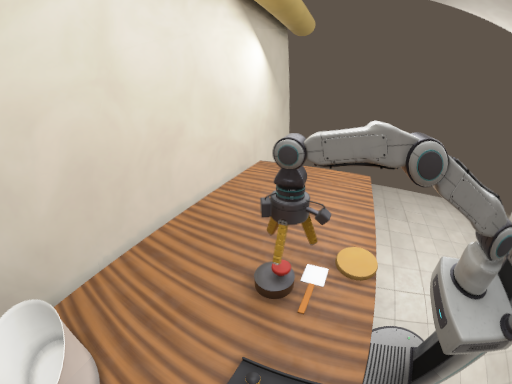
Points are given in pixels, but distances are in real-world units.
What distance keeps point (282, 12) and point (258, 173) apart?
1309mm

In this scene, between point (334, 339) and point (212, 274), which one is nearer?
point (334, 339)

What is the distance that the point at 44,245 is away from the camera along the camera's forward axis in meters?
0.398

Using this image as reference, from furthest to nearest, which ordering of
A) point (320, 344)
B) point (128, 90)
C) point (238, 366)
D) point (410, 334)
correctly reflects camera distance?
point (410, 334) > point (128, 90) > point (320, 344) > point (238, 366)

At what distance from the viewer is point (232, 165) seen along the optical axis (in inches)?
54.05

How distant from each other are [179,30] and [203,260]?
987mm

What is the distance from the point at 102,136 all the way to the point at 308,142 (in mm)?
661

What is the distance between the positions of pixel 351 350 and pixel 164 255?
62.8 centimetres

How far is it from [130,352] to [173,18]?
3.962 ft

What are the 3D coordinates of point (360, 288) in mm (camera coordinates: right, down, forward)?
(295, 273, 494)

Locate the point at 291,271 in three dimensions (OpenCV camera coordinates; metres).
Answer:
(0.097, 0.217, 0.534)

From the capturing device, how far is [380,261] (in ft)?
5.366

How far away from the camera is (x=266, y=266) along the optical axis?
0.553 m

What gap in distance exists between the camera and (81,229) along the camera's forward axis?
532mm

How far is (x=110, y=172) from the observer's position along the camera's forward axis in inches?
24.39

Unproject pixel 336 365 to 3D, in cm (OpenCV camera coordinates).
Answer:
(17.0, 36.6, 30.8)

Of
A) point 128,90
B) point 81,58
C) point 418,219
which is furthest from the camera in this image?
point 418,219

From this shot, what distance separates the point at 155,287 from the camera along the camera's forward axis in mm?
518

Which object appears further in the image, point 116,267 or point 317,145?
point 116,267

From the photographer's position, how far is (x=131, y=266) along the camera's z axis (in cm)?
58.6

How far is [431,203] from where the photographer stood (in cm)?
249.9

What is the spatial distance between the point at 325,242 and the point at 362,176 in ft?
2.531
